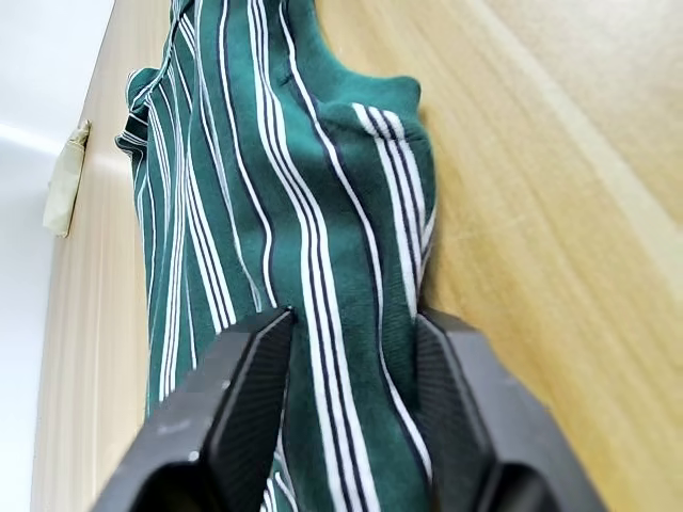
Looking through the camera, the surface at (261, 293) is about 12.1 cm away.
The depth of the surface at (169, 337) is 18.6 cm.
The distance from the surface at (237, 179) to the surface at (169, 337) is 10.4 cm.
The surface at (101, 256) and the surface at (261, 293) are 33.5 cm apart.
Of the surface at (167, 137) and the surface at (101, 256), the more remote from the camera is the surface at (101, 256).
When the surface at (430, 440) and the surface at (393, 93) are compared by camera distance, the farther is the surface at (393, 93).
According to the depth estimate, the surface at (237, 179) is 14.1 cm from the camera.
